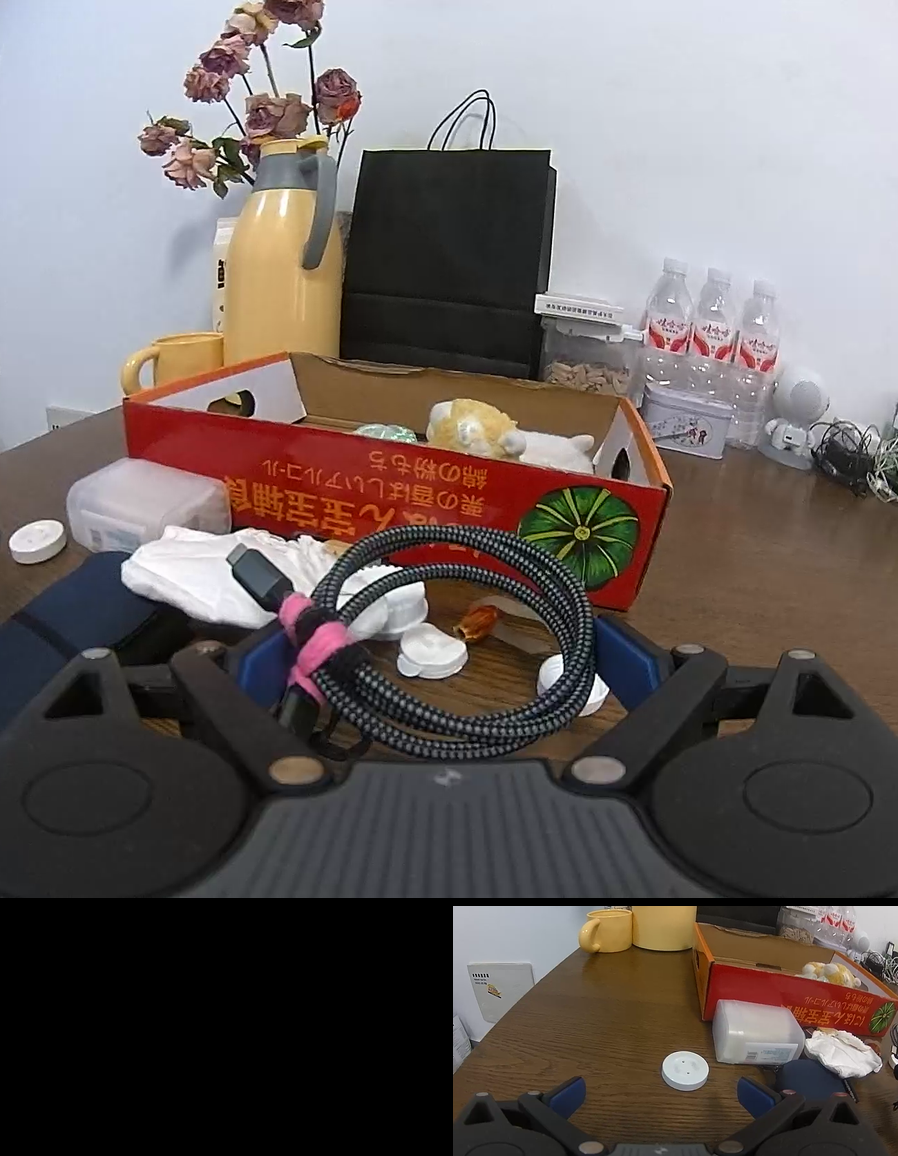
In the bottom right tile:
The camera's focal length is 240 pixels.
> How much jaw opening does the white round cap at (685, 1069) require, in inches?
1.6in
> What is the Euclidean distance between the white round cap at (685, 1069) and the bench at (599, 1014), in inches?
5.3in
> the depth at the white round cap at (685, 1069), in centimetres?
20.1cm
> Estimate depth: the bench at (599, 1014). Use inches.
11.1in
